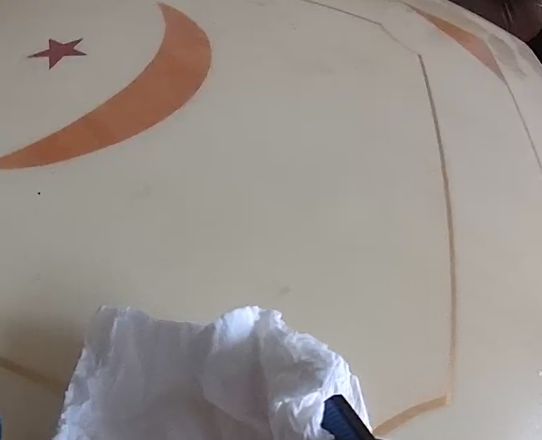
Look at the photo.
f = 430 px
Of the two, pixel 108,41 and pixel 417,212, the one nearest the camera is pixel 417,212.
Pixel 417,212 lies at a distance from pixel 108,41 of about 21.8 centimeters.
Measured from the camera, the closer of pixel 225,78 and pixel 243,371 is pixel 243,371.
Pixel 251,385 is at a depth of 10.7 centimeters.
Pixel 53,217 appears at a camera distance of 16.3 centimeters.
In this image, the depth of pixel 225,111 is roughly 22.7 centimeters.
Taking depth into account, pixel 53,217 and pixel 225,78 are 13.6 centimeters apart.
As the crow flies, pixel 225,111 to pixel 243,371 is 15.5 centimeters.
